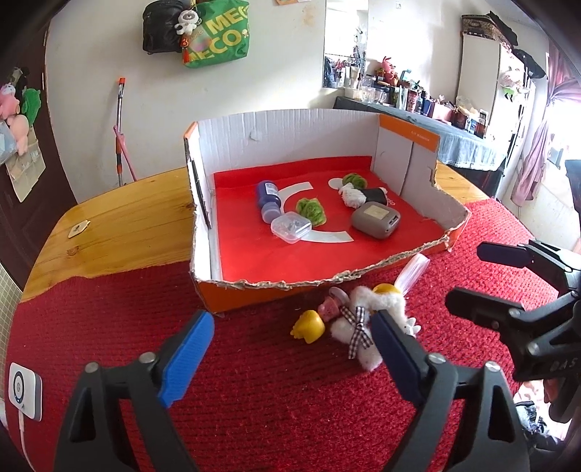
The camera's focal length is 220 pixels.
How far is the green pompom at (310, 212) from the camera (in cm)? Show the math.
Real size: about 3.5 cm
Edges: (302, 198), (319, 225)
Size in pixels = sqrt((319 - 302)^2 + (225 - 198)^2) = 32 px
Distance from the camera = focal length * real size / size in pixels = 220 * 3.5 / 32 = 24.1 cm
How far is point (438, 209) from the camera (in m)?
0.23
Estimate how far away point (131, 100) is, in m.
0.79
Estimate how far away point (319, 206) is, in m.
0.23
